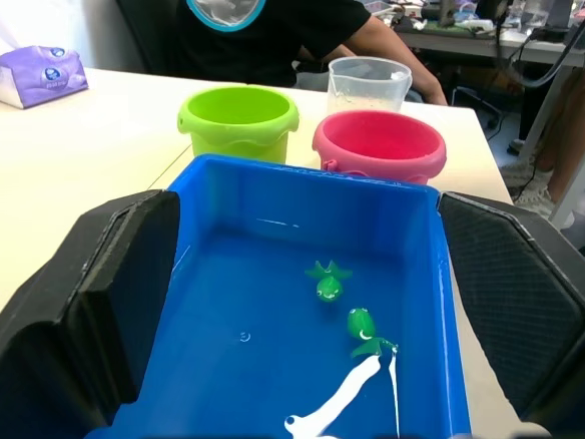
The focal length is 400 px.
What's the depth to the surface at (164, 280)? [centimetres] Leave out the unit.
8.5
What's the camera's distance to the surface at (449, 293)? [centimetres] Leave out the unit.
20.8
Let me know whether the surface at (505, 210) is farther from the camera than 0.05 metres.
yes
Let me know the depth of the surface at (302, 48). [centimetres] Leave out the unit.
106.0
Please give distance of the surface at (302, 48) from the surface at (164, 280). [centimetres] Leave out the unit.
108.3
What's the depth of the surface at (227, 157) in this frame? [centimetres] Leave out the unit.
31.8
